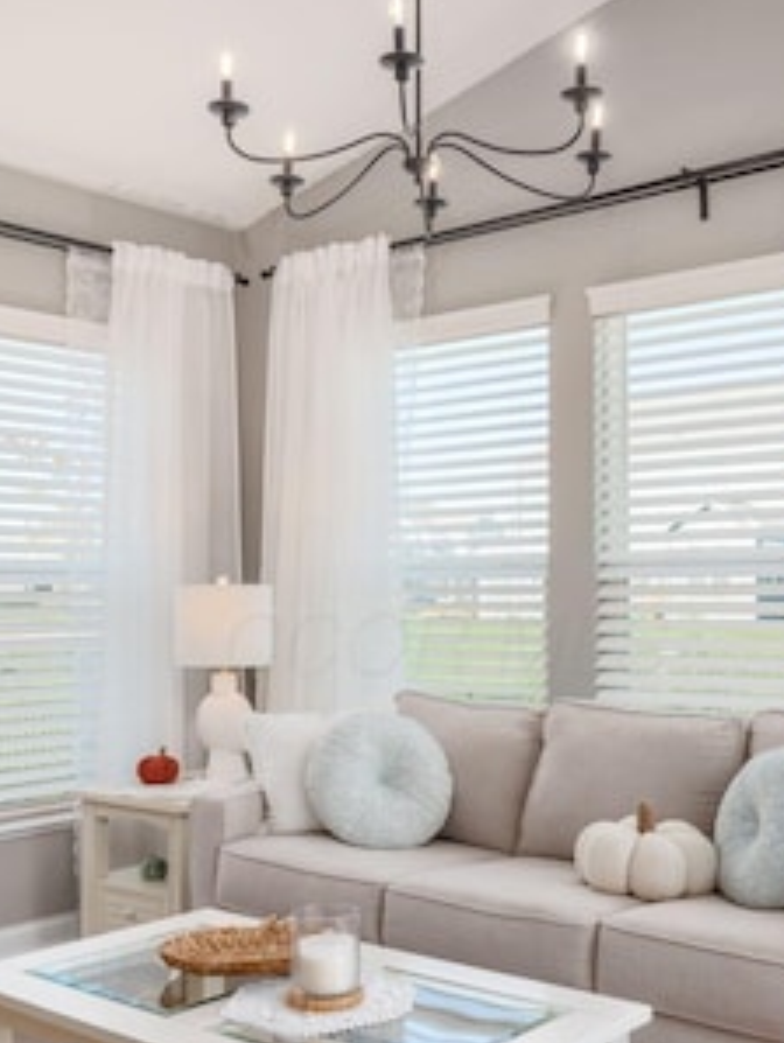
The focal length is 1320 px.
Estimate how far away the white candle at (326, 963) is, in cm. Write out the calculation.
Edge pixels: (291, 964), (362, 964)
True span ~ 12.3 cm
Apparent span = 362 - 291 = 71 px
Distance from the camera = focal length * true span / apparent span = 1320 * 12.3 / 71 = 228.7 cm
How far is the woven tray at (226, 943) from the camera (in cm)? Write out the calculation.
Edge pixels: (158, 954), (292, 945)
True span ~ 25.5 cm
Apparent span = sqrt((292 - 158)**2 + (954 - 945)**2) = 134 px
Distance from the camera = focal length * true span / apparent span = 1320 * 25.5 / 134 = 251.2 cm
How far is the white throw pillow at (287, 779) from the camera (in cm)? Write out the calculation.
Edge pixels: (288, 712), (288, 833)
True span ~ 36.0 cm
Apparent span = 833 - 712 = 121 px
Distance from the camera = focal length * true span / apparent span = 1320 * 36.0 / 121 = 392.7 cm
